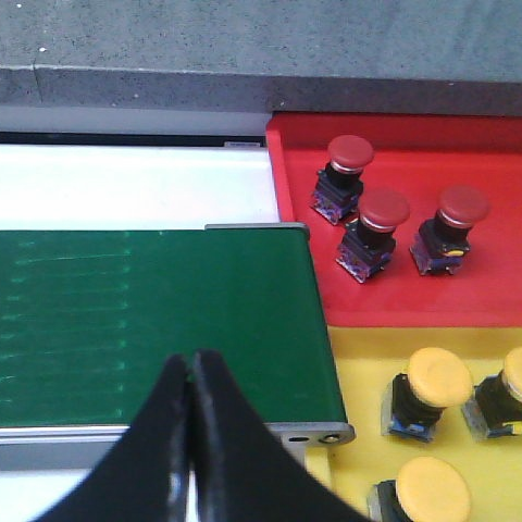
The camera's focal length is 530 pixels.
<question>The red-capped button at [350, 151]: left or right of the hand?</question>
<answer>right</answer>
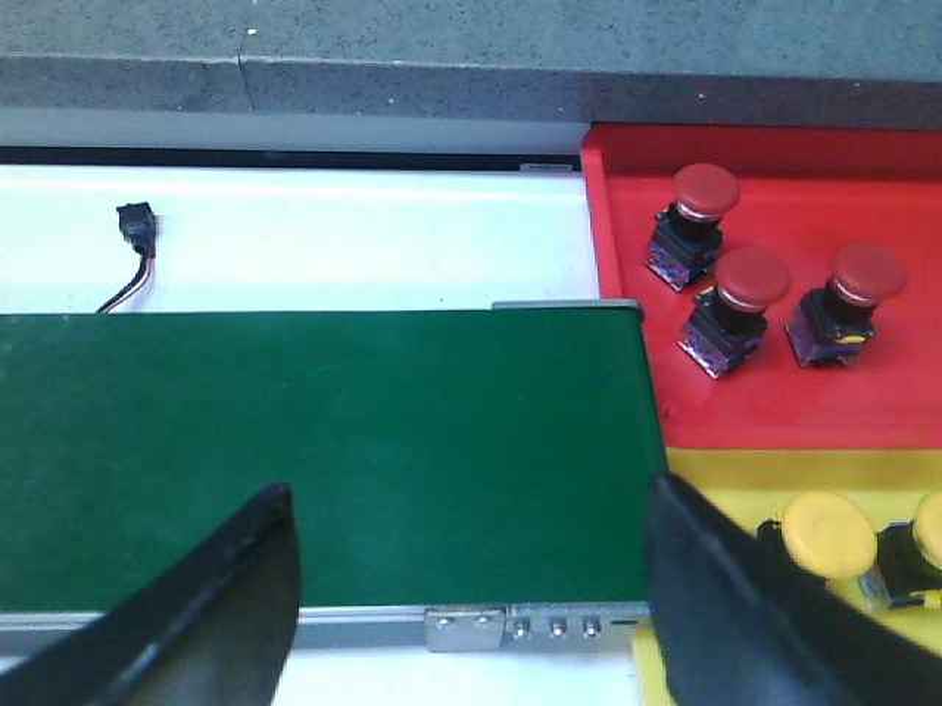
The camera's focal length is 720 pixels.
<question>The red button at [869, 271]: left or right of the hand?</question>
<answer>right</answer>
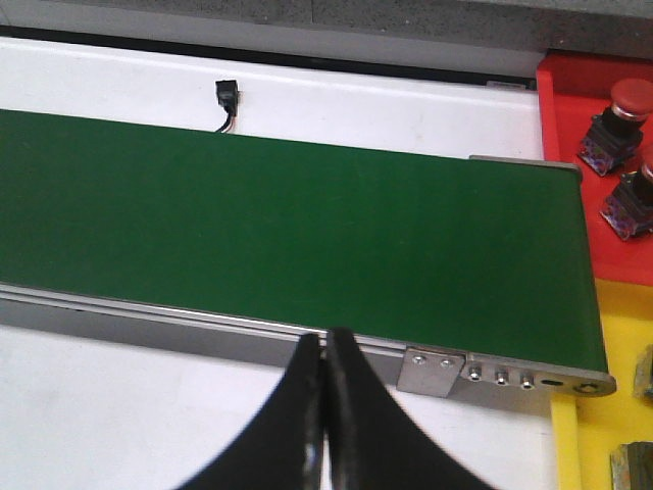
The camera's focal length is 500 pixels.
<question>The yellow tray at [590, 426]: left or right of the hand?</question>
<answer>right</answer>
